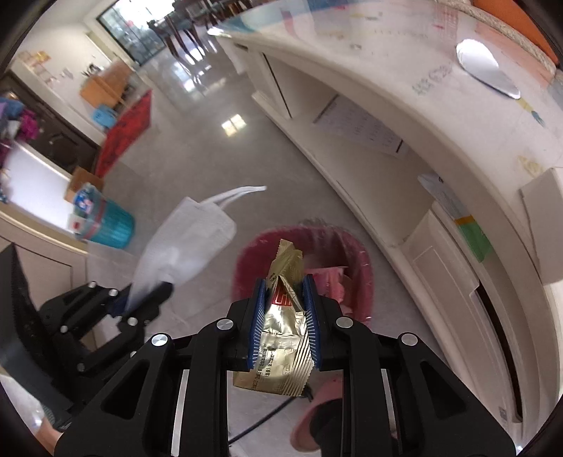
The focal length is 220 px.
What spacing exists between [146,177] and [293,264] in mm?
1140

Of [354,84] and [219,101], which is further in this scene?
[219,101]

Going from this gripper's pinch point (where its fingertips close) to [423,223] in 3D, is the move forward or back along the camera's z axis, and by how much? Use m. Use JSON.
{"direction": "forward", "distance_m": 0.123}

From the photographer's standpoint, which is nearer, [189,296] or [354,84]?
[354,84]

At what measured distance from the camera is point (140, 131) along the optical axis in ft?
4.064

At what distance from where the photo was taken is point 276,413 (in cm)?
43.8

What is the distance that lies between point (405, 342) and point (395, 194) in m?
0.449

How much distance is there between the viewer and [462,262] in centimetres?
19.4

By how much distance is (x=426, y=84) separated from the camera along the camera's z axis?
12.5 centimetres

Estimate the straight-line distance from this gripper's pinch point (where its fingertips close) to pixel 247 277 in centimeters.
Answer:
25.0

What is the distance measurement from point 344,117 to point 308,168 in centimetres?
19.5

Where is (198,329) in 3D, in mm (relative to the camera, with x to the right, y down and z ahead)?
(-267, 309, 584)

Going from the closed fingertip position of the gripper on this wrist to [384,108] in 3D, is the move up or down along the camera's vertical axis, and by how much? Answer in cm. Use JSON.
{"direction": "up", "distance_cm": 14.1}

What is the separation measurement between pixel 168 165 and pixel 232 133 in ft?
1.193

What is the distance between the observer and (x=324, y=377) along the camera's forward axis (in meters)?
0.447

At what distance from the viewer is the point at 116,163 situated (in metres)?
1.203

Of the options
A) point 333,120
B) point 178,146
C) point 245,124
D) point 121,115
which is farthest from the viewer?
point 121,115

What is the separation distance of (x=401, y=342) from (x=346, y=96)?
0.746 ft

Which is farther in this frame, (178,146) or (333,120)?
(178,146)

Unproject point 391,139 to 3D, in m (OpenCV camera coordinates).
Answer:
(0.285, -0.241, 0.488)

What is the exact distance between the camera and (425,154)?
0.457ft

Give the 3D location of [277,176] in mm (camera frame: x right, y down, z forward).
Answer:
(-21, -170, 671)

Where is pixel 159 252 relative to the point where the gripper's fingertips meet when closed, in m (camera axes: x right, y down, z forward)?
(-0.093, -0.020, 0.010)

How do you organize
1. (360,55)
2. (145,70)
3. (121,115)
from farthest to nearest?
(145,70), (121,115), (360,55)

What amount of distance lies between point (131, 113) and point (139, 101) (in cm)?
21.4

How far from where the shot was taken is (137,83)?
204.9cm

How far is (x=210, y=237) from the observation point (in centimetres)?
14.6
